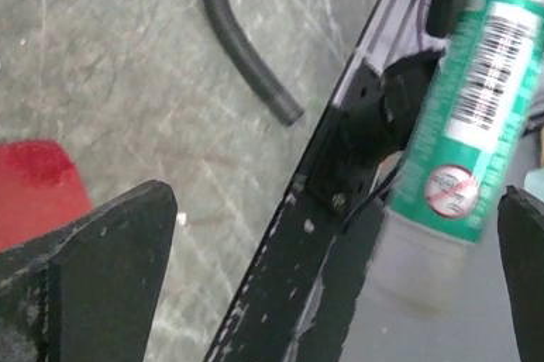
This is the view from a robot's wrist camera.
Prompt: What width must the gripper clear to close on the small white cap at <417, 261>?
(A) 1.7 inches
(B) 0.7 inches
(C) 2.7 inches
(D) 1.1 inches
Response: (B)

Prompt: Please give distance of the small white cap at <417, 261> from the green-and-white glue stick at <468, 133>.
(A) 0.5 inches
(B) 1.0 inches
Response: (B)

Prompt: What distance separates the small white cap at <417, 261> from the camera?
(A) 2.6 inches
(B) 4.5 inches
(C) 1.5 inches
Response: (B)

